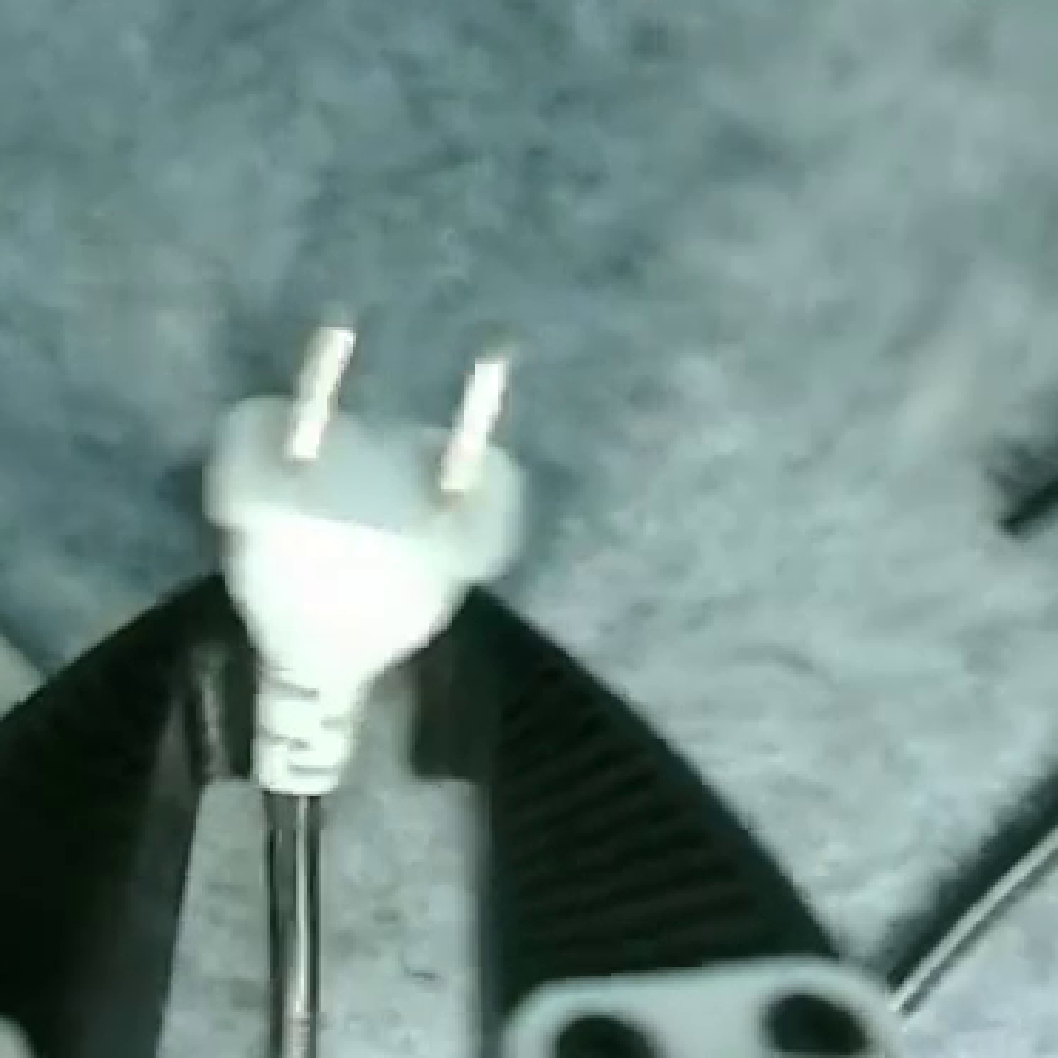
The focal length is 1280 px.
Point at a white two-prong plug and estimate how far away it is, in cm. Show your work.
Pixel: (359, 524)
Opposite edges: (225, 573), (518, 538)
Size in the image = √((518 - 225)² + (573 - 538)²) = 295 px
Real size ≈ 2.4 cm
Distance from the camera = focal length · real size / size in the image = 1280 · 2.4 / 295 = 10.4 cm
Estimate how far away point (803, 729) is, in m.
0.12
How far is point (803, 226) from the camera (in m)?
0.10
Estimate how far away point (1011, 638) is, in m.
0.12
